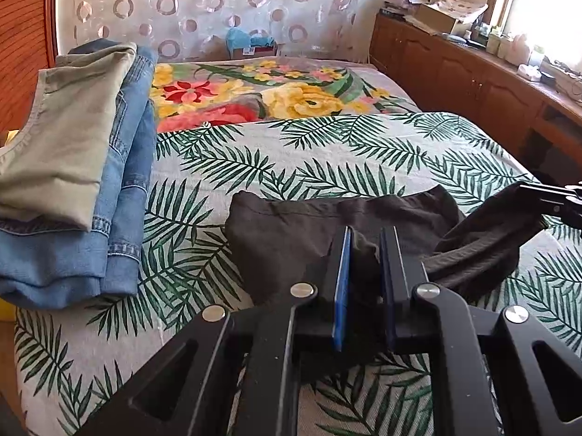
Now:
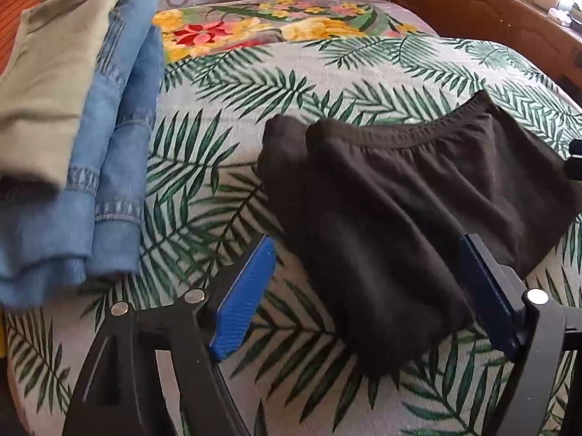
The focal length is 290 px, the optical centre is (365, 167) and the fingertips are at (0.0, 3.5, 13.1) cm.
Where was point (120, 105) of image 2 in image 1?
[124, 171]
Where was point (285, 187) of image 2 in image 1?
[244, 245]
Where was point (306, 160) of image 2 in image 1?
[261, 226]
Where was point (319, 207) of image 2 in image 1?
[269, 259]
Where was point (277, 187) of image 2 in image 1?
[238, 245]
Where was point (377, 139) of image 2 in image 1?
[316, 210]
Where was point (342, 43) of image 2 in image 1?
[302, 124]
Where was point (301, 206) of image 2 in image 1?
[253, 259]
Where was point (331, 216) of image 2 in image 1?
[278, 267]
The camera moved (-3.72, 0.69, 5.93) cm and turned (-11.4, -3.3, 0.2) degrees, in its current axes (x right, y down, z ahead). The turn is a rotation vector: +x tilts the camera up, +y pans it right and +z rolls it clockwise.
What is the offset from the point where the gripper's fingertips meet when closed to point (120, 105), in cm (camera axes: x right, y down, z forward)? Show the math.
Same point in image 1: (124, 171)
Lens distortion: too large to triangulate
Estimated depth ≈ 13.7 cm
Right of the camera ≈ -16.2 cm
Down from the camera ≈ -4.1 cm
Offset = (right, down, depth) − fingertips = (-16.2, -4.1, 13.7) − (0.0, 3.5, 13.1) = (-16.2, -7.6, 0.6) cm
Between the fingers? no
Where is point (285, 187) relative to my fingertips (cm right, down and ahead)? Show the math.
Same point in image 1: (244, 245)
Lens distortion: too large to triangulate
Estimated depth ≈ 15.4 cm
Right of the camera ≈ -4.4 cm
Down from the camera ≈ 1.1 cm
Offset = (right, down, depth) − fingertips = (-4.4, 1.1, 15.4) − (0.0, 3.5, 13.1) = (-4.4, -2.4, 2.3) cm
Between the fingers? no
